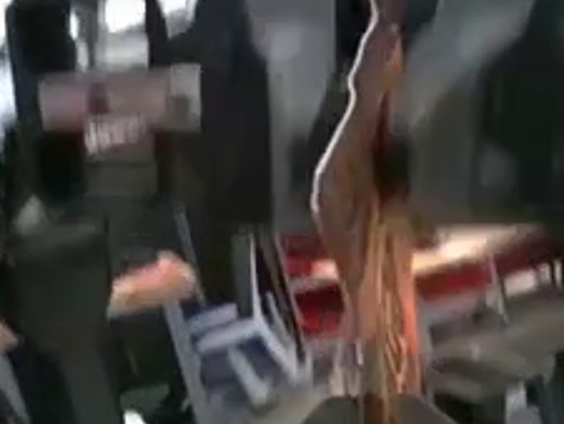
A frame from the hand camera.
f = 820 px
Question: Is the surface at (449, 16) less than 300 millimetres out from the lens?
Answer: yes

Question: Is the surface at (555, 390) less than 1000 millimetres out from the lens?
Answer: no

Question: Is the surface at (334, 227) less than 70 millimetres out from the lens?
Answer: no

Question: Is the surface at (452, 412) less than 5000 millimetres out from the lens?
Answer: yes

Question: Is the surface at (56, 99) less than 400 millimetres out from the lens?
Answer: yes

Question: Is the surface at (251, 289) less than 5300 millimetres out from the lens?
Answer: yes

